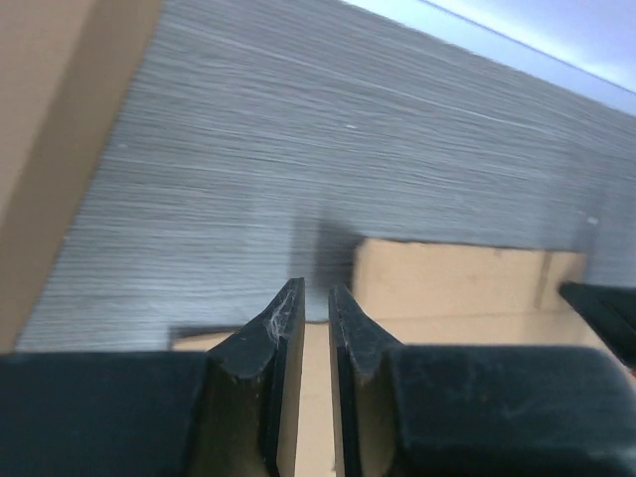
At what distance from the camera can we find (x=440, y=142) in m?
0.281

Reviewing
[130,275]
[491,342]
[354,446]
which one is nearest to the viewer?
[354,446]

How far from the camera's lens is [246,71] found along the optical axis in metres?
0.216

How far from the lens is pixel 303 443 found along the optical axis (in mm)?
276

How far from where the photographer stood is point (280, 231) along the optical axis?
0.241 meters

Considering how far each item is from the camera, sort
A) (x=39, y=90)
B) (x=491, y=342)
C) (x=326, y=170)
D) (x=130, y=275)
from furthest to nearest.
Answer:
(x=491, y=342) → (x=326, y=170) → (x=130, y=275) → (x=39, y=90)

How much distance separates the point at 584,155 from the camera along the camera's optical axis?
35.3 cm

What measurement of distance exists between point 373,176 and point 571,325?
28.7 cm

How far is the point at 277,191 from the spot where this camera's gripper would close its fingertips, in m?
0.100

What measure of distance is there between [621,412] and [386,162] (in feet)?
0.798

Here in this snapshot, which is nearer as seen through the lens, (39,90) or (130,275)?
(39,90)

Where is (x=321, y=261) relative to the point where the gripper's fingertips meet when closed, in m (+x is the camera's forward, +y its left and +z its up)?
(0.107, -0.004, 0.003)

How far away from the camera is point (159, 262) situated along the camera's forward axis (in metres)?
0.214

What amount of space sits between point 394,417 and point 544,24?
328mm

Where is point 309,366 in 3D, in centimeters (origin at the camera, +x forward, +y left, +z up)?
(26.7, 0.6, -8.6)

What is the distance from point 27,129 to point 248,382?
0.442ft

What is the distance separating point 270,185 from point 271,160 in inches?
0.57

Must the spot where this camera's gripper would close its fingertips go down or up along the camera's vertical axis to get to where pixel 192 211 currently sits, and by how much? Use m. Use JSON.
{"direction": "up", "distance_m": 0.033}

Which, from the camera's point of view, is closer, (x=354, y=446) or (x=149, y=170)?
(x=354, y=446)

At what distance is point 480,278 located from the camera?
12.71 inches

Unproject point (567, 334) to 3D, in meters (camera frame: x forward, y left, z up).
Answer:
(0.391, -0.253, -0.095)

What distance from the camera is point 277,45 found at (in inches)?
8.67

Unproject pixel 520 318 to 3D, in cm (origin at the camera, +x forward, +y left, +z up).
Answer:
(35.4, -18.4, -7.2)

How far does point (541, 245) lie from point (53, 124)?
1.201ft

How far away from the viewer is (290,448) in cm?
9.9

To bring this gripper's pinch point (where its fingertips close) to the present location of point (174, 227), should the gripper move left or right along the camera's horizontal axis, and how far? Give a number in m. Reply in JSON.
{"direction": "left", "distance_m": 0.077}

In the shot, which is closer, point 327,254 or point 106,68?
point 106,68
